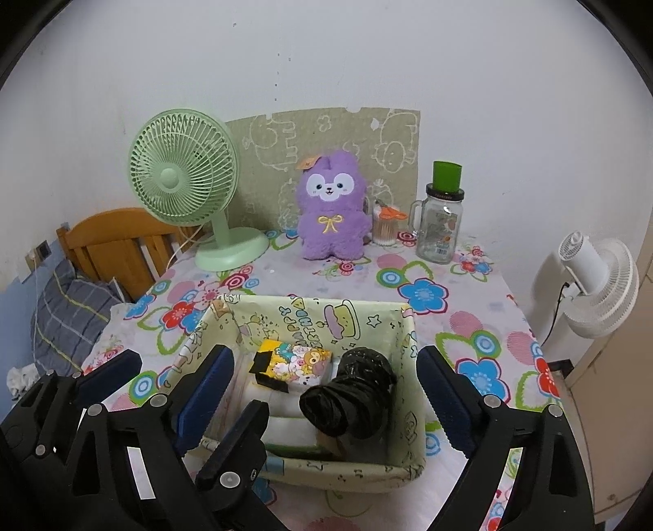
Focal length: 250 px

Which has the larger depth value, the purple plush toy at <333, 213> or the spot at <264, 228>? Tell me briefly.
Farther: the spot at <264, 228>
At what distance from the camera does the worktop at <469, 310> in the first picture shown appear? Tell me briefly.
Depth: 13.4 inches.
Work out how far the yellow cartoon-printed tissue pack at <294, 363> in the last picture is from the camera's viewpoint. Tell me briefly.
9.2 inches, roughly.
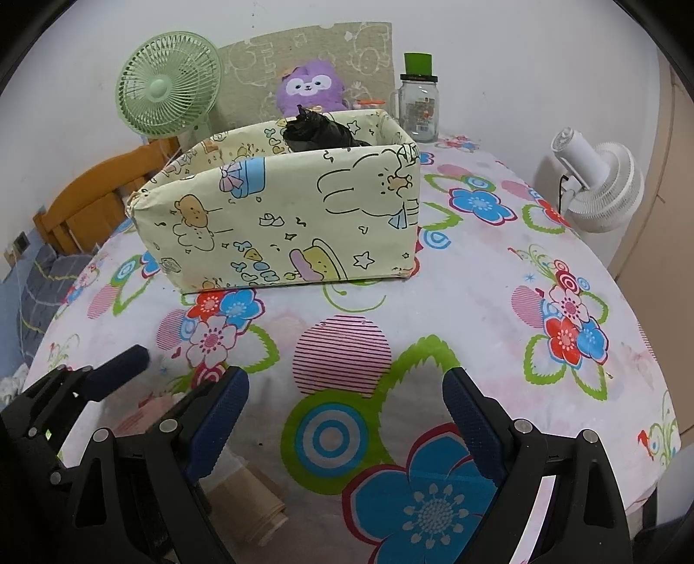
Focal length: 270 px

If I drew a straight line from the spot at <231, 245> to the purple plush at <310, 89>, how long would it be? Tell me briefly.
About 17.2 inches, straight-line.
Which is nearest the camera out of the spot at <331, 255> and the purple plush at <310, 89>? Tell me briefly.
Going with the spot at <331, 255>.
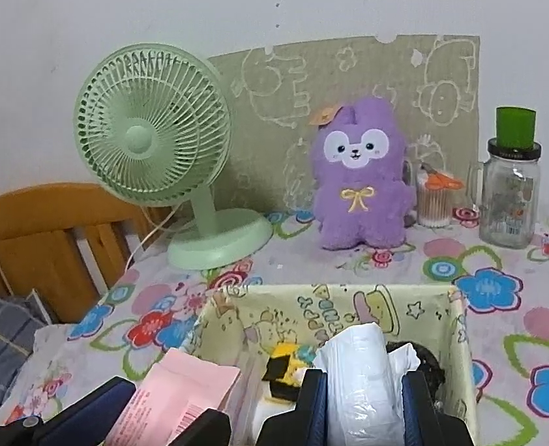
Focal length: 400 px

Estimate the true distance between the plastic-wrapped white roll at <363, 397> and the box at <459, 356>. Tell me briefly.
It's about 5.7 inches.
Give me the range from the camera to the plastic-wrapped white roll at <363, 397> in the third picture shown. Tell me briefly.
Estimated at 4.0 inches.
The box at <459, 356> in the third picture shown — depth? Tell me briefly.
Approximately 8.4 inches.
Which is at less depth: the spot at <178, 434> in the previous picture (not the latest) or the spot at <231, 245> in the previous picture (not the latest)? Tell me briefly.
the spot at <178, 434> in the previous picture (not the latest)
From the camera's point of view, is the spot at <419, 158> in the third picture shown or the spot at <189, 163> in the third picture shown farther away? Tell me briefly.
The spot at <419, 158> in the third picture shown lies farther out.
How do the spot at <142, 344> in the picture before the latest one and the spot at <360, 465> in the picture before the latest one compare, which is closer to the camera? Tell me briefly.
The spot at <360, 465> in the picture before the latest one sits closer.
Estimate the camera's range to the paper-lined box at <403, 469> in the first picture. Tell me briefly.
4.3 inches from the camera.
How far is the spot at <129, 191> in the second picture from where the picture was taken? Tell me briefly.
22.8 inches.
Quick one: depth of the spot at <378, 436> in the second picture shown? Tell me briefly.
It's roughly 4.8 inches from the lens.
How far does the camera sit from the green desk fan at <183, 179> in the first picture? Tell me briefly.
About 12.9 inches.
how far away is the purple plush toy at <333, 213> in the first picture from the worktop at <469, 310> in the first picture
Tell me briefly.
My estimate is 11.3 inches.
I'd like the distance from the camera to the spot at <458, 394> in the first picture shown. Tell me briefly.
Its depth is about 2.9 inches.
